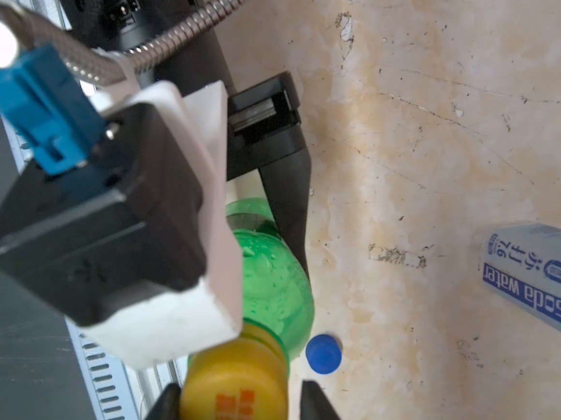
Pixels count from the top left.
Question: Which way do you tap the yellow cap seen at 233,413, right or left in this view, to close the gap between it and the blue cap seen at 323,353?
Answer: Right

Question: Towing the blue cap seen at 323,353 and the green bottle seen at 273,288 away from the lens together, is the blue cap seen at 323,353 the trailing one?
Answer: No

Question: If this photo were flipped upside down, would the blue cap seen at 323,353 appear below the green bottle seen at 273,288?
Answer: No

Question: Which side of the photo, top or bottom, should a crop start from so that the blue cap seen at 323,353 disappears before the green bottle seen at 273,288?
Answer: Bottom

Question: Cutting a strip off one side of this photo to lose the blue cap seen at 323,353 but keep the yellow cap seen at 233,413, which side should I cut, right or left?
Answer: Right

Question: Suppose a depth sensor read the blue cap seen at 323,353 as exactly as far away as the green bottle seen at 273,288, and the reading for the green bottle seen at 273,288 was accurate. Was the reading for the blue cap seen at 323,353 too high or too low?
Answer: Too low

